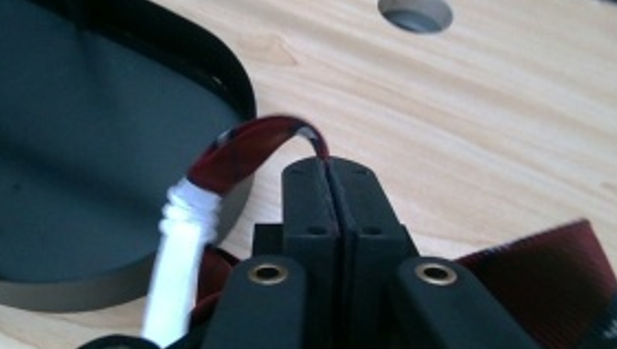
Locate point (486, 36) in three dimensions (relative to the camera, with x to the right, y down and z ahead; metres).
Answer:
(0.113, -0.088, 0.311)

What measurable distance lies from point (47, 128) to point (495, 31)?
0.895 ft

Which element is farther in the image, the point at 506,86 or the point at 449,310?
the point at 506,86

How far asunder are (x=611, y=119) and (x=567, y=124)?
0.028 meters

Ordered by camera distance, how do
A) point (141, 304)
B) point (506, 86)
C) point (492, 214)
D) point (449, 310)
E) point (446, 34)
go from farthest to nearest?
point (446, 34) > point (506, 86) > point (492, 214) > point (141, 304) > point (449, 310)

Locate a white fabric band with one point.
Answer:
[176,257]

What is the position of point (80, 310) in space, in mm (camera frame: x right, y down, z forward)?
(-89, 53, 179)

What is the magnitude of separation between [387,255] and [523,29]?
0.958ft

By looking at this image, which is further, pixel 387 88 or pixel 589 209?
pixel 387 88

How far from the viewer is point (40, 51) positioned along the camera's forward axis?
0.852ft

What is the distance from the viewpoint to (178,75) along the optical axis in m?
0.258

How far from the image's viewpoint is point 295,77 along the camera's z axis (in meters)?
0.271

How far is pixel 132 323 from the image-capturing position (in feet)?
0.593

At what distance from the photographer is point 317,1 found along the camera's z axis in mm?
316

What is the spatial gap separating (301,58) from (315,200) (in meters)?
0.203

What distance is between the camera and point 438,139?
0.254 m

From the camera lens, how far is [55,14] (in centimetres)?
27.8

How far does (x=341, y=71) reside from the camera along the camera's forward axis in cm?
27.8
